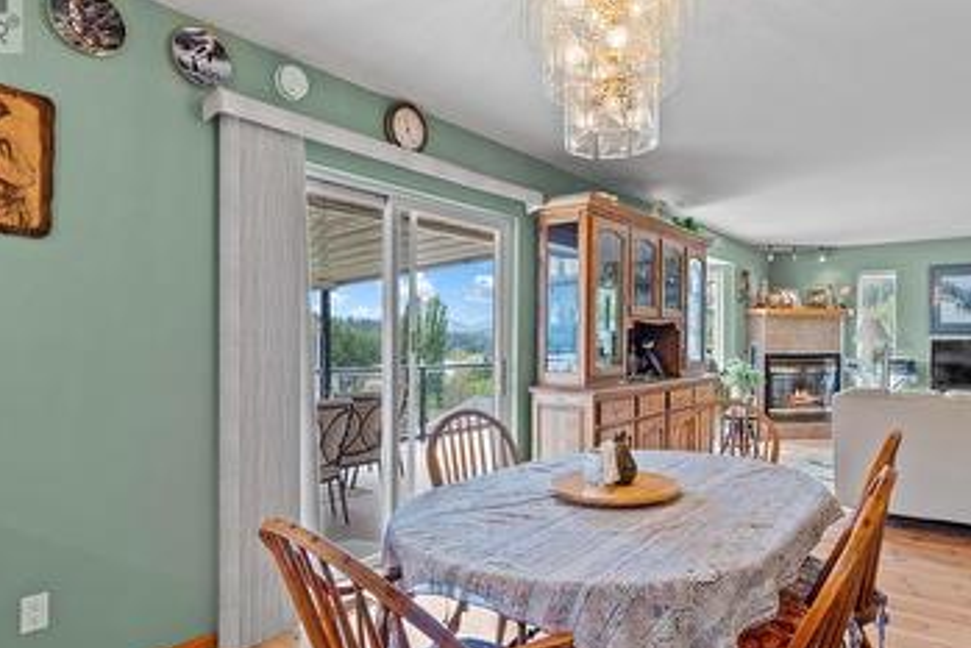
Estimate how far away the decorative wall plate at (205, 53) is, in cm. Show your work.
Edges: (170, 57), (231, 57)
Actual span ≈ 22.6 cm
Apparent span = 231 - 170 = 61 px
Focal length ≈ 650 px
Distance from the camera = focal length * actual span / apparent span = 650 * 22.6 / 61 = 240.8 cm
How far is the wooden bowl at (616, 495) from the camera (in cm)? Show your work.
Edges: (552, 493), (681, 489)
Actual span ≈ 36.0 cm
Apparent span = sqrt((681 - 552)^2 + (493 - 489)^2) = 129 px
Distance from the camera = focal length * actual span / apparent span = 650 * 36.0 / 129 = 181.4 cm
